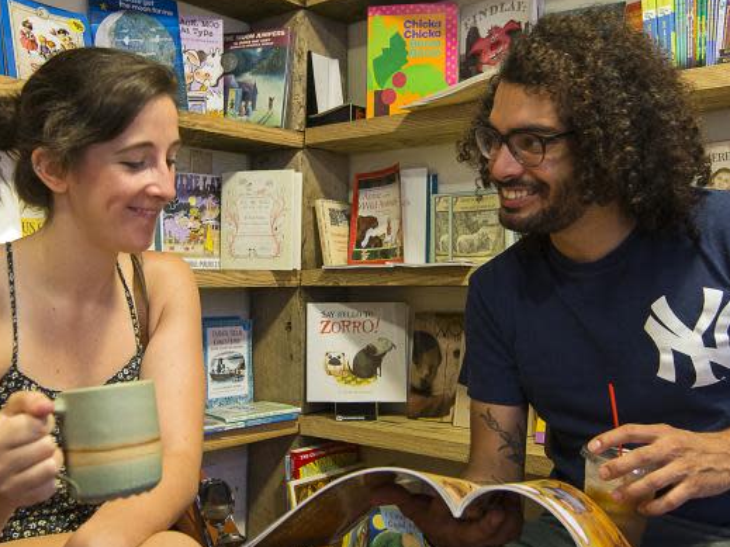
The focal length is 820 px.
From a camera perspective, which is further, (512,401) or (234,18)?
(234,18)

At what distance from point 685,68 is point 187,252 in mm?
1378

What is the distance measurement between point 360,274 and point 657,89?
1036 millimetres

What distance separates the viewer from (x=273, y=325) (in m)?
2.48

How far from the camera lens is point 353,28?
103 inches

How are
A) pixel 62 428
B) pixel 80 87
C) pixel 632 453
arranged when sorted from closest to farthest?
1. pixel 62 428
2. pixel 632 453
3. pixel 80 87

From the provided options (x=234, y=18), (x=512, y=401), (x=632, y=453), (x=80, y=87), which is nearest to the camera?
(x=632, y=453)

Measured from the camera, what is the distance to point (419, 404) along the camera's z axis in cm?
230

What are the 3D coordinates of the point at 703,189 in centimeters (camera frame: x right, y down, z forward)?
(55, -14, 134)

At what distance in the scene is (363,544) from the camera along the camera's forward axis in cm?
227

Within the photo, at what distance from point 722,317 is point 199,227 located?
5.06ft

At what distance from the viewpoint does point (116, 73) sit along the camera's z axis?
1178mm

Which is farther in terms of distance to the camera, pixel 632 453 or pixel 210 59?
pixel 210 59

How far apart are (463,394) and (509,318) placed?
2.69 ft

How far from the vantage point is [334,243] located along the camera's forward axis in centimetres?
242

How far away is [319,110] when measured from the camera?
8.06 feet

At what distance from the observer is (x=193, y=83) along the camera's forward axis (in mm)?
2322

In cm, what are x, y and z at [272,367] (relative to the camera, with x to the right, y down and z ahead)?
(-28, 28, 249)

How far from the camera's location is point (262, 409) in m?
2.34

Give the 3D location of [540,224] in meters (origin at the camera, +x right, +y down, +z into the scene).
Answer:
(0.28, -0.08, 1.34)

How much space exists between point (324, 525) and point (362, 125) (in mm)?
1406

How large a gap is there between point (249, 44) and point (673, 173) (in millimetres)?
1514

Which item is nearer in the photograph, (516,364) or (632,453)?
(632,453)
